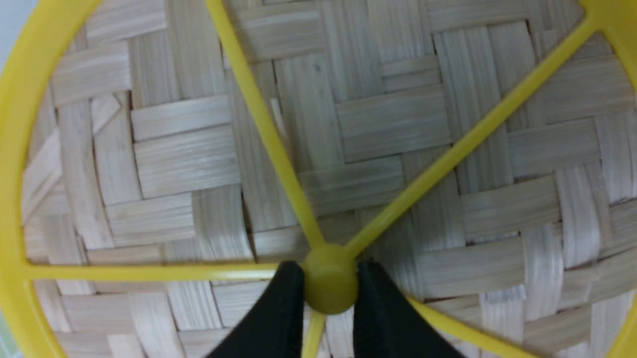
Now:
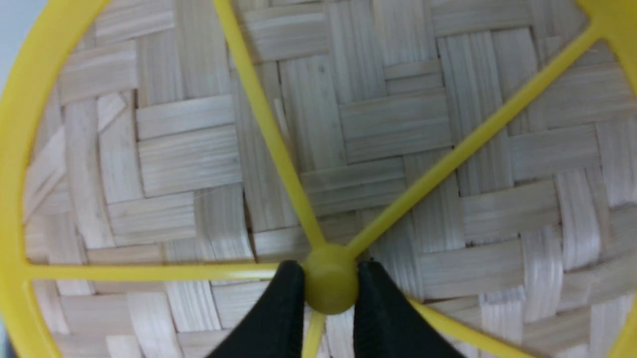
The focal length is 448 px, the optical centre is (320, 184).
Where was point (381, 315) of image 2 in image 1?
on the gripper
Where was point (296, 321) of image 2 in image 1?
on the gripper
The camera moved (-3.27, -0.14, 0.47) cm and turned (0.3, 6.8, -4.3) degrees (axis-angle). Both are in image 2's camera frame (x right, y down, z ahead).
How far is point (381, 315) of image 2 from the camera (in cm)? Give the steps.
Match in image 1: it moves with the camera, so can't triangulate
Depth ≈ 8.8 cm
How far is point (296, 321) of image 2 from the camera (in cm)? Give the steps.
Match in image 1: it moves with the camera, so can't triangulate
Depth ≈ 9.2 cm
